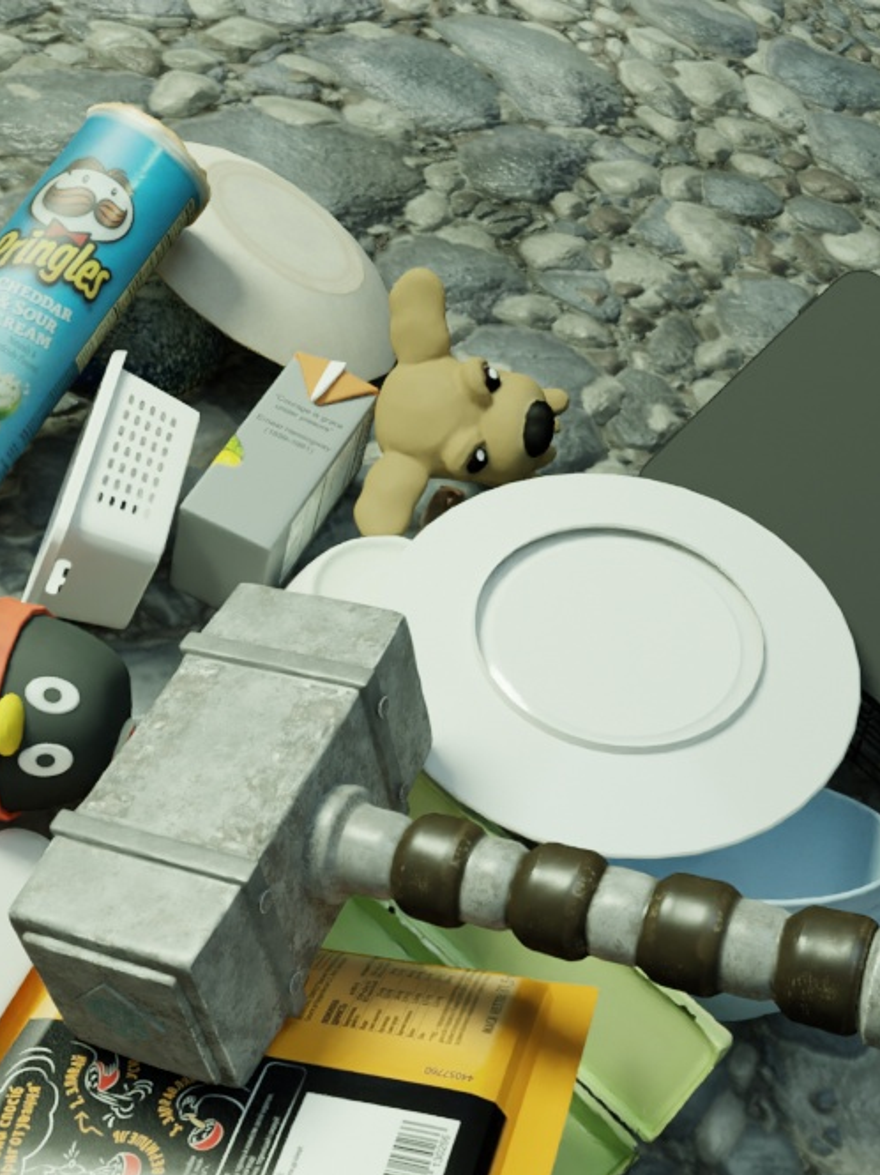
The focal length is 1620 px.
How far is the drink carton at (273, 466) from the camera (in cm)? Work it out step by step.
Edges: (349, 369), (197, 599)
True size ≈ 13.7 cm
Apparent size = √((349 − 197)² + (599 − 369)²) = 276 px
Distance = focal length × true size ÷ apparent size = 1620 × 13.7 ÷ 276 = 80.4 cm
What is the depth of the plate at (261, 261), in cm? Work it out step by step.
Edges: (177, 238), (390, 366)
True size ≈ 13.8 cm
Apparent size = √((390 − 177)² + (366 − 238)²) = 249 px
Distance = focal length × true size ÷ apparent size = 1620 × 13.8 ÷ 249 = 89.8 cm
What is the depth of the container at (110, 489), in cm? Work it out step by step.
Edges: (158, 388), (72, 621)
True size ≈ 11.9 cm
Apparent size = √((158 − 72)² + (621 − 388)²) = 248 px
Distance = focal length × true size ÷ apparent size = 1620 × 11.9 ÷ 248 = 77.7 cm
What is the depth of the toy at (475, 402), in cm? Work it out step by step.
Edges: (406, 271), (406, 531)
True size ≈ 13.1 cm
Apparent size = 531 − 271 = 260 px
Distance = focal length × true size ÷ apparent size = 1620 × 13.1 ÷ 260 = 81.6 cm
